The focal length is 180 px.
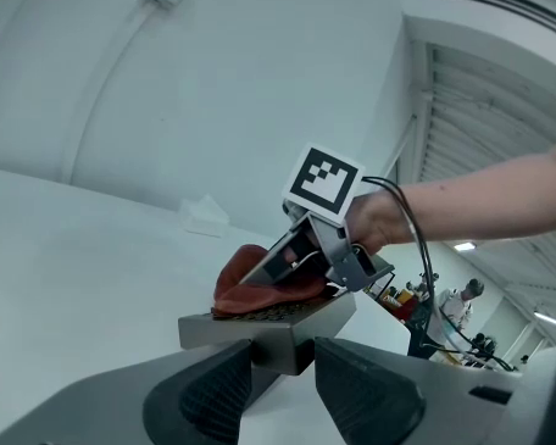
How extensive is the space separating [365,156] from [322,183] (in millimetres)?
1355

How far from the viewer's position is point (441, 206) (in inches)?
6.23

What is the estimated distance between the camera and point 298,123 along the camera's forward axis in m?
0.722

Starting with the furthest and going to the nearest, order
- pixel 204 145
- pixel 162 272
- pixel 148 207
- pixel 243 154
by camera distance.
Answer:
pixel 243 154, pixel 204 145, pixel 148 207, pixel 162 272

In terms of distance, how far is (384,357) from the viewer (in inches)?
2.20

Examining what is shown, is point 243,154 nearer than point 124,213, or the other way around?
point 124,213

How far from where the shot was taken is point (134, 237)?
265 mm

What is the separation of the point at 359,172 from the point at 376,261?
107mm

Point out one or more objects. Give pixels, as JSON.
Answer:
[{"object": "cloth", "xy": [261, 296]}]

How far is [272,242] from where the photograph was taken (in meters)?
0.678

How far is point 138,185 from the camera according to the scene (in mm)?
436

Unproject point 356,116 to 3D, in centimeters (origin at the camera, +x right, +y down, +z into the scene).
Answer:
(44.0, -61.6, 96.2)

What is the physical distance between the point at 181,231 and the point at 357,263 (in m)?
0.356

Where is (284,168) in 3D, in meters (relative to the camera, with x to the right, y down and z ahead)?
(0.029, -0.234, 0.800)

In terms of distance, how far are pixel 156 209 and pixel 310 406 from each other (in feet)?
1.639

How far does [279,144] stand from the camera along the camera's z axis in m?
0.714

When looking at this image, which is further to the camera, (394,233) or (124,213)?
(124,213)

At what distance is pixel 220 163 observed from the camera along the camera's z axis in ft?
1.918
